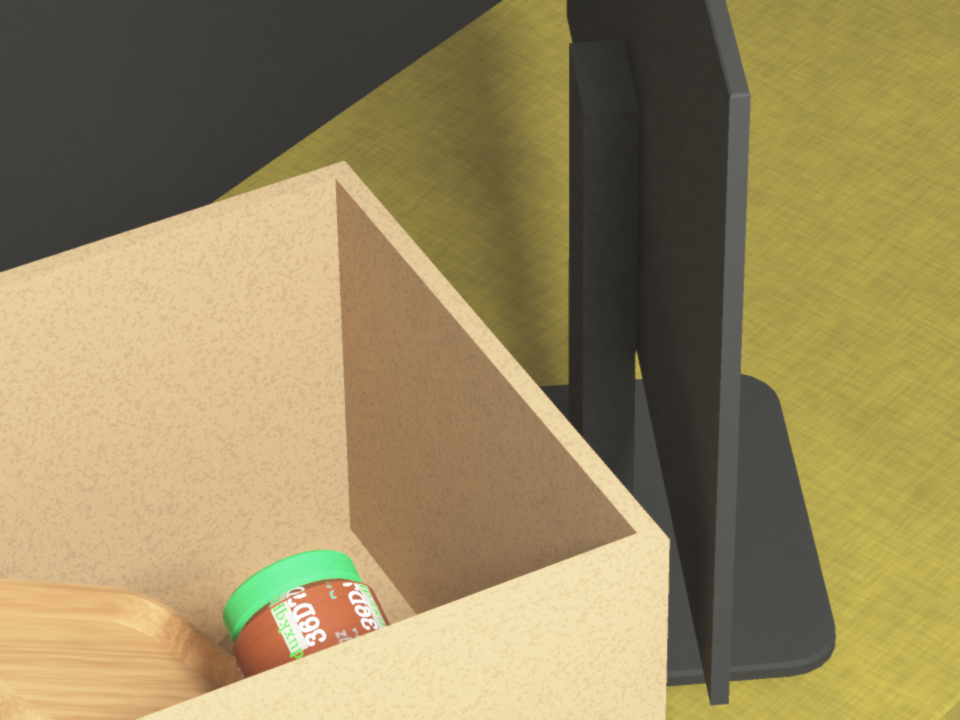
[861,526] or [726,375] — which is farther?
[861,526]

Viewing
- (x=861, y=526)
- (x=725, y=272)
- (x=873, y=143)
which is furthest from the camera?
(x=873, y=143)

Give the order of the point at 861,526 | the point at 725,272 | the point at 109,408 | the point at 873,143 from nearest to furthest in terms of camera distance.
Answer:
the point at 725,272 → the point at 109,408 → the point at 861,526 → the point at 873,143

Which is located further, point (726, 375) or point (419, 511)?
point (419, 511)

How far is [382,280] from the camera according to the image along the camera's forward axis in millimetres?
1905

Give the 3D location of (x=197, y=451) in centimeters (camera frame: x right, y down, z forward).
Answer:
(-13.4, 4.3, 197.6)

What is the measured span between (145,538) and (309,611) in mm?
240

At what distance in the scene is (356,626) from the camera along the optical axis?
177.1cm

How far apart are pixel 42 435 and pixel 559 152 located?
18.71 inches

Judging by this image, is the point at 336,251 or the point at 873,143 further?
the point at 873,143

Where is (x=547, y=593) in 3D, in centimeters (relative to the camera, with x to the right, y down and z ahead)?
(2.8, 9.6, 170.6)

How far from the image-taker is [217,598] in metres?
2.018

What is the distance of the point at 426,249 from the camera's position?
223.4cm

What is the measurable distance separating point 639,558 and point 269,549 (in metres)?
0.359

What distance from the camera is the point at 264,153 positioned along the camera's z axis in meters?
2.778

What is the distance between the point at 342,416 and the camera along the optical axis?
79.11 inches

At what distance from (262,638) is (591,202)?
0.863ft

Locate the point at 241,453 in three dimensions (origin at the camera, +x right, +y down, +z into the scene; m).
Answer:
(-0.114, 0.045, 1.991)

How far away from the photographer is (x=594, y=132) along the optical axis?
1.860m

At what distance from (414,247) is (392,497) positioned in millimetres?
160

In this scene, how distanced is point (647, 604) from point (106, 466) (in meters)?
0.329

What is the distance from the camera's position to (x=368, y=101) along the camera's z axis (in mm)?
2339

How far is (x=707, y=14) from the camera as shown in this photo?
1613mm
